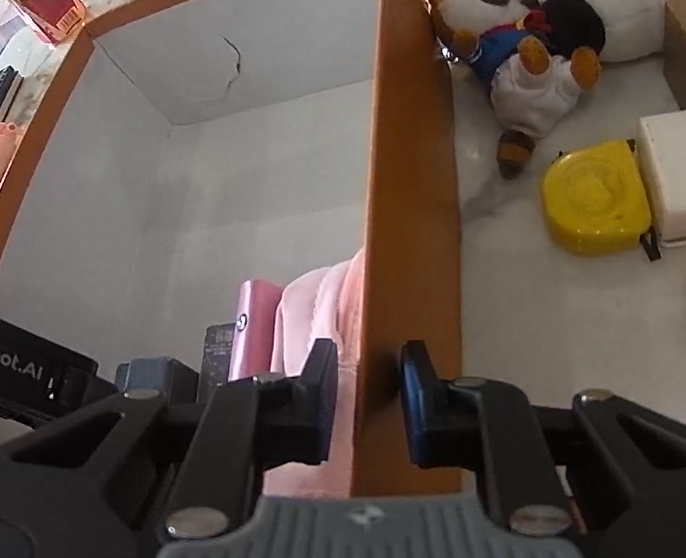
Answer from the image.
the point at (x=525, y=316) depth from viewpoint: 10in
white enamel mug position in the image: no white enamel mug in this image
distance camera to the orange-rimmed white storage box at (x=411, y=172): 7in
